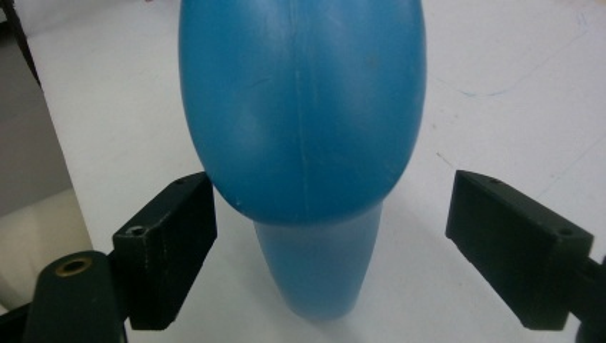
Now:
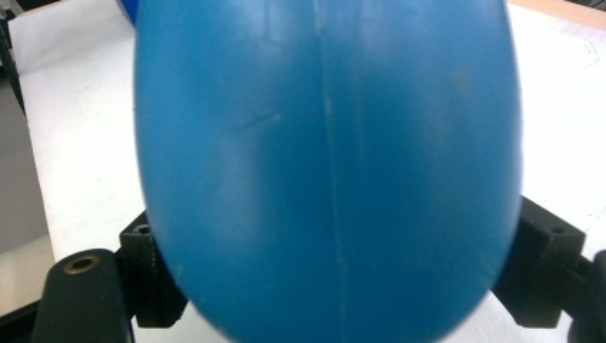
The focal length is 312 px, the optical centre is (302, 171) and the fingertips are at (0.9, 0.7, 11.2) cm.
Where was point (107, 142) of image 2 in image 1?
[118, 104]
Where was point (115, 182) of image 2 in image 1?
[128, 140]
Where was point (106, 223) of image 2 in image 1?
[123, 177]
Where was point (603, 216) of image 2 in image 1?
[564, 177]
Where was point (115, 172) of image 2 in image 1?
[127, 131]
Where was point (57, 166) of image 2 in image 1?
[74, 125]
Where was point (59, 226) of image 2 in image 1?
[81, 179]
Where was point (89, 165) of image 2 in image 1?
[103, 125]
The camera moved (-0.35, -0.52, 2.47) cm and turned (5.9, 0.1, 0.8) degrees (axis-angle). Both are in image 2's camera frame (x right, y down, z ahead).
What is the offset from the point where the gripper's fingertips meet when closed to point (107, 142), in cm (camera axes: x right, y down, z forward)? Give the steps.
Match in image 1: (118, 104)
Lens distortion: small
Without the rotation = (118, 104) rotated by (-5.9, -0.1, -0.8) degrees = (120, 139)
Parallax in x = 120 - 107 = 13 px
Pixels from centre = 120 - 302 = -182 px
Depth = (focal length · move right - pixels from centre · move ahead) / parallax = (312 · (-0.35) - (-182) · 2.47) / 13 = (-109.2 - (-449.54)) / 13 = 340.34 / 13 = 26.2 cm
Right of the camera = (x - centre x) · depth / focal length = (107 - 302) · 26.2 / 312 = -16.4 cm
Down from the camera = (y - centre y) · depth / focal length = (142 - 171) · 26.2 / 312 = -2.4 cm
Offset = (right, down, depth) - fingertips = (-16.4, -2.4, 26.2) - (0.9, 0.7, 11.2) = (-17.3, -3.1, 15.0) cm
Between the fingers? no
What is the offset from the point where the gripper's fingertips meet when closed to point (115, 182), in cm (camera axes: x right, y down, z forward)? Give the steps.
Match in image 1: (128, 140)
Lens distortion: small
Without the rotation = (128, 140) rotated by (-5.9, -0.1, -0.8) degrees = (128, 175)
Parallax in x = 128 - 115 = 13 px
Pixels from centre = 128 - 302 = -174 px
Depth = (focal length · move right - pixels from centre · move ahead) / parallax = (312 · (-0.35) - (-174) · 2.47) / 13 = (-109.2 - (-429.78)) / 13 = 320.58 / 13 = 24.7 cm
Right of the camera ≈ -15.0 cm
Down from the camera ≈ 0.9 cm
Offset = (right, down, depth) - fingertips = (-15.0, 0.9, 24.7) - (0.9, 0.7, 11.2) = (-15.9, 0.2, 13.5) cm
Between the fingers? no
